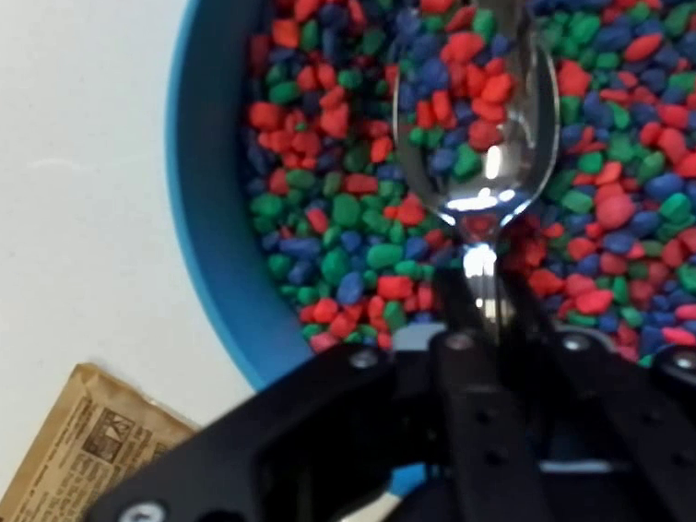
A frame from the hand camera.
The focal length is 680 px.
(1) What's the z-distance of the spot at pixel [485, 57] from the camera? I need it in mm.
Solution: 170 millimetres
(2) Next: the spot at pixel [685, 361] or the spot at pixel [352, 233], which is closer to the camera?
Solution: The spot at pixel [685, 361]
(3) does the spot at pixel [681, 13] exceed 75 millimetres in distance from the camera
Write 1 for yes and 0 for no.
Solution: 1
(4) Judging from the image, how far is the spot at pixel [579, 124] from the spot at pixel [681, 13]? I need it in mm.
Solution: 38 millimetres
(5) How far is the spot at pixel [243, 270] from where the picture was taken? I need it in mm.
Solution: 162 millimetres
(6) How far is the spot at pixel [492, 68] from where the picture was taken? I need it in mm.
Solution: 169 millimetres
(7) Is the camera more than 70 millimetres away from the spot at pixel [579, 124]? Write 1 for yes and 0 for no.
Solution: 1
